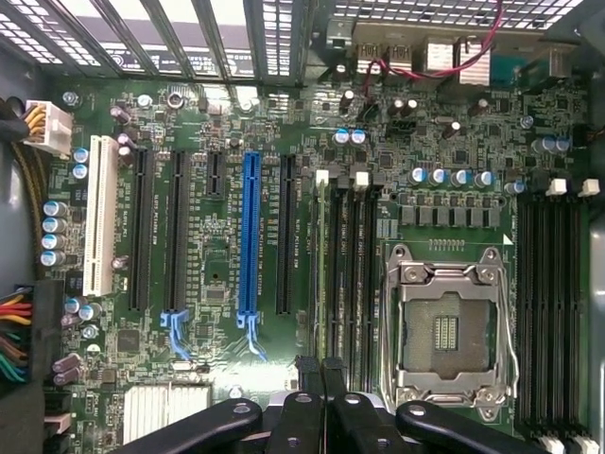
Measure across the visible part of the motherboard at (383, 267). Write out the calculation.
Physical size ≈ 31.7 cm
Edge pixels: (47, 267), (584, 267)
Apparent size = 584 − 47 = 537 px
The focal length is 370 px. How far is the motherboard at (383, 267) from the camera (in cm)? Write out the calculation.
Distance from the camera = focal length × physical size / apparent size = 370 × 31.7 / 537 = 21.8 cm
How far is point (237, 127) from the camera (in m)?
0.218
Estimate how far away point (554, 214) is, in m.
0.222
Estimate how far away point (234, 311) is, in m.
0.213
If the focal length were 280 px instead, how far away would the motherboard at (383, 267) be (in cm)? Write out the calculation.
Distance from the camera = focal length × physical size / apparent size = 280 × 31.7 / 537 = 16.5 cm
